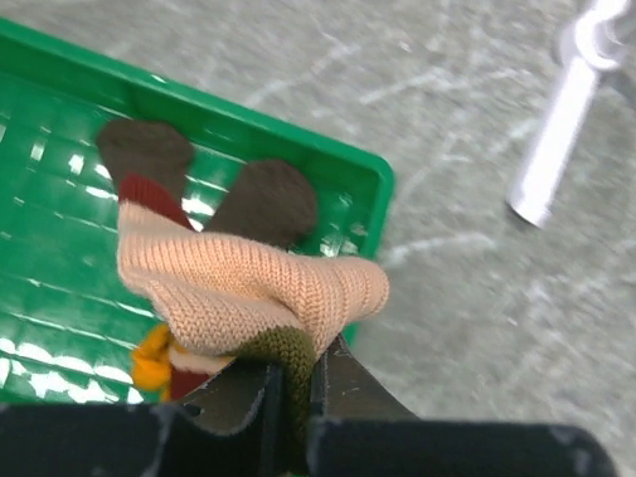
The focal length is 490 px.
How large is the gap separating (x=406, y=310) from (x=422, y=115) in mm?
168

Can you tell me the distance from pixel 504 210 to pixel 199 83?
10.97 inches

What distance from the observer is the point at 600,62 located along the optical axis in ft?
1.457

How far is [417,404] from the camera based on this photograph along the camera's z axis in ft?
1.304

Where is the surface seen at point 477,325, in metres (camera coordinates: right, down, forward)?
(0.138, 0.075, 0.418)

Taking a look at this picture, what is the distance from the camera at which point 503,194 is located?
43.9 centimetres

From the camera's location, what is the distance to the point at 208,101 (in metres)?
0.325

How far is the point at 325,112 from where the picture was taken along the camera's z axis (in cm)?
40.9

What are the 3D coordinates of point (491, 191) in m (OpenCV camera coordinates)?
(0.154, -0.041, 0.436)

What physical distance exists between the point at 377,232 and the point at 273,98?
14.3cm

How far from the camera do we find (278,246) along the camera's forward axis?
0.361 metres

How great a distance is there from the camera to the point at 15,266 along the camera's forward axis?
0.341 m

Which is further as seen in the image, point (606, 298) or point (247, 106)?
point (606, 298)

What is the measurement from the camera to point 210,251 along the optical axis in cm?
11.5

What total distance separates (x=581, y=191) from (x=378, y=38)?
236 mm

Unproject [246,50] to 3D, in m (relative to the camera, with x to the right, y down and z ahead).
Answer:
(-0.057, -0.149, 0.399)

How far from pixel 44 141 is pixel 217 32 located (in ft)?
0.504

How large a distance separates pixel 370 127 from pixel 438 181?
7.5cm

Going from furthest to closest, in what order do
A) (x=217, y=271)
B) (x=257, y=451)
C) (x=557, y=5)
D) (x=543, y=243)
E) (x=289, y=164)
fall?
(x=557, y=5) → (x=543, y=243) → (x=289, y=164) → (x=217, y=271) → (x=257, y=451)

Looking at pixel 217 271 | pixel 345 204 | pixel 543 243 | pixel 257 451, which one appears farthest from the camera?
pixel 543 243

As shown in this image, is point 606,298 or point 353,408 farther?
point 606,298

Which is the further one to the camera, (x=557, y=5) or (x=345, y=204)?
(x=557, y=5)

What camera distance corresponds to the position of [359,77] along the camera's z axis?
419mm
